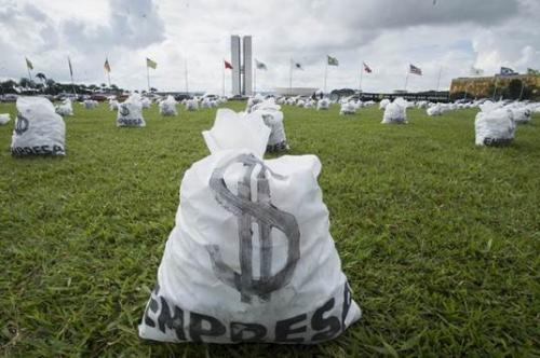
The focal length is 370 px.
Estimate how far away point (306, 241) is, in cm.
99.0
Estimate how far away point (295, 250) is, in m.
0.962
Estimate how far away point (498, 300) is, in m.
1.281
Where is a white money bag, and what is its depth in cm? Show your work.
Position in the image: (248, 249)
Endpoints: (248, 340), (251, 118)
Size in the image = sqrt((251 - 248)^2 + (340 - 118)^2) = 222 px
True size: about 58.0 cm
Distance = focal length * true size / size in the image = 370 * 58.0 / 222 = 96.7 cm
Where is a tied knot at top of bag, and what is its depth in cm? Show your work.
Position in the image: (238, 133)
Endpoints: (203, 132), (269, 134)
Size in the image = sqrt((269 - 203)^2 + (134 - 132)^2) = 66 px
True size: about 20.7 cm
Distance = focal length * true size / size in the image = 370 * 20.7 / 66 = 116.0 cm
